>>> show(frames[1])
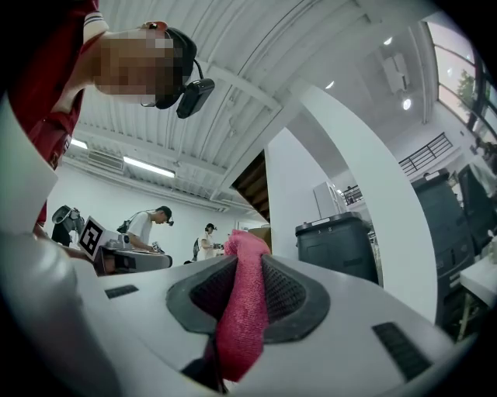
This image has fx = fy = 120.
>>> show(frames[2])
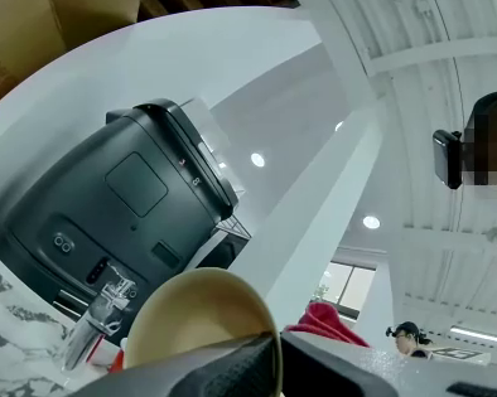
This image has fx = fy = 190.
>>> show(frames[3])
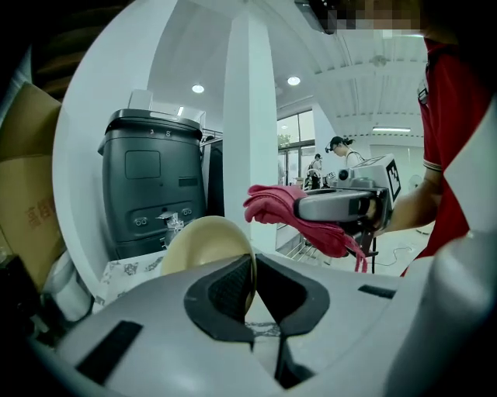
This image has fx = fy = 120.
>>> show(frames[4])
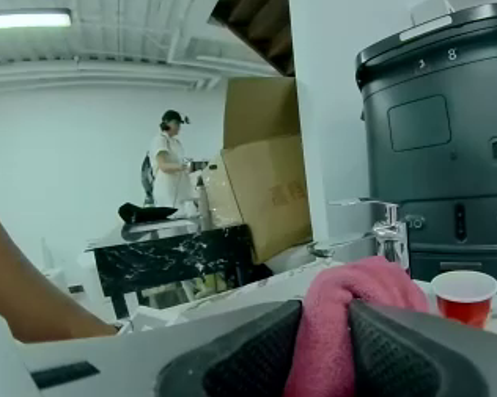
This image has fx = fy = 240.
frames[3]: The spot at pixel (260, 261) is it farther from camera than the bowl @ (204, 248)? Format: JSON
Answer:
{"value": false}
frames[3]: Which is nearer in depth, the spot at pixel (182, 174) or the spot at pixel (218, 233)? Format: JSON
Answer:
{"value": "spot at pixel (218, 233)"}
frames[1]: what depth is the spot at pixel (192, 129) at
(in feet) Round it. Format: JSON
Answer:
{"value_ft": 6}
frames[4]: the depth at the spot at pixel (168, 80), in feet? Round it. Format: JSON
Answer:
{"value_ft": 11}
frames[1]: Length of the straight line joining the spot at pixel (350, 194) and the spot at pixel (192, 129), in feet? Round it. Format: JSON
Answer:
{"value_ft": 20}
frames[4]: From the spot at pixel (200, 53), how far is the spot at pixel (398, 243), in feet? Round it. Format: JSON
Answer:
{"value_ft": 11}
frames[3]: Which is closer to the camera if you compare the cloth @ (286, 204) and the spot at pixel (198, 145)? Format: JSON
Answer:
{"value": "cloth @ (286, 204)"}
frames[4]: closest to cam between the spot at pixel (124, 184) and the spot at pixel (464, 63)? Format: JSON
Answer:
{"value": "spot at pixel (464, 63)"}
